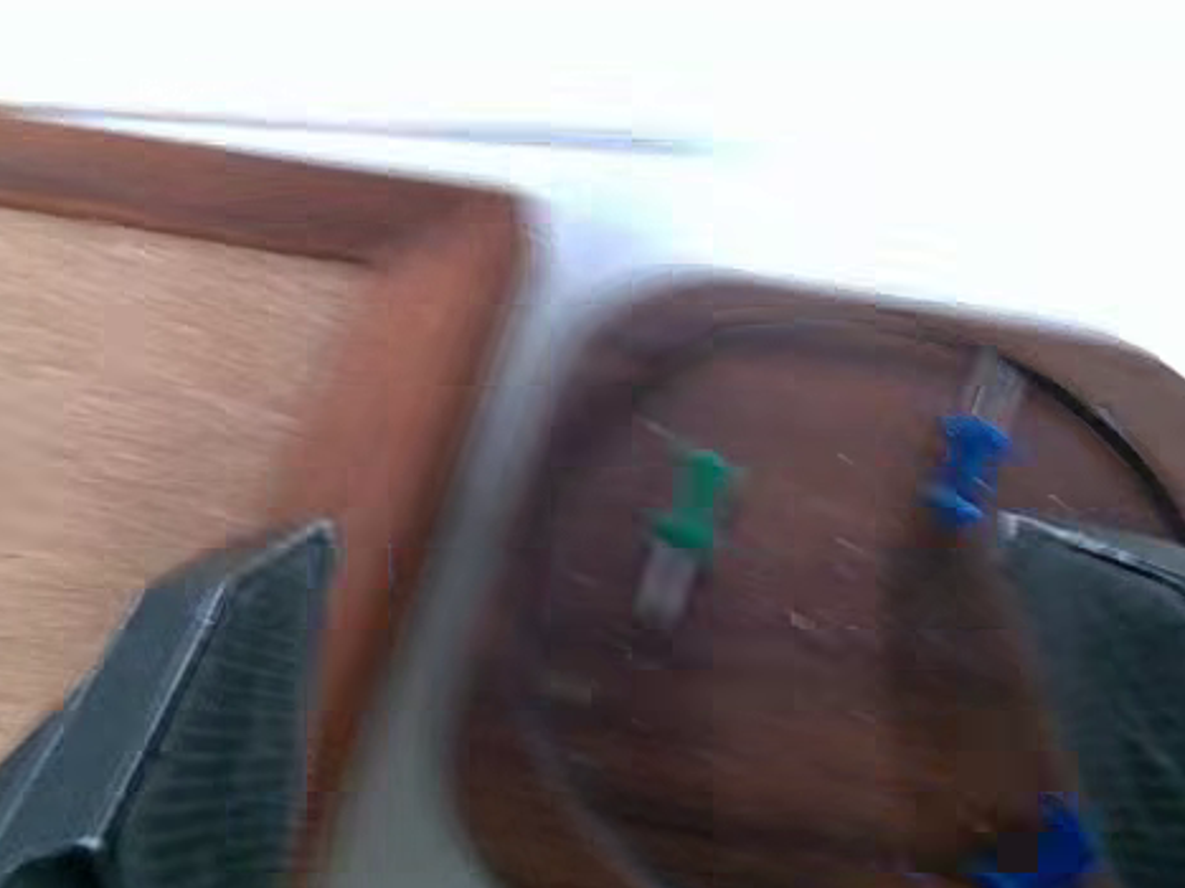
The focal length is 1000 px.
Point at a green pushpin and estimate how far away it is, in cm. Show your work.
Pixel: (683, 534)
Edges: (657, 627), (708, 449)
Size in the image = √((708 − 657)² + (627 − 449)²) = 185 px
Real size ≈ 2.8 cm
Depth = focal length × real size / size in the image = 1000 × 2.8 / 185 = 15.1 cm
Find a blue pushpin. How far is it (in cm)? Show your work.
Pixel: (960, 493)
Edges: (942, 427), (1008, 454)
Size in the image = √((1008 − 942)² + (454 − 427)²) = 71 px
Real size ≈ 1.0 cm
Depth = focal length × real size / size in the image = 1000 × 1.0 / 71 = 14.1 cm
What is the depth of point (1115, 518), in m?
0.145
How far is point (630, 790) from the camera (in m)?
0.130
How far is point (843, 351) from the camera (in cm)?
16.1
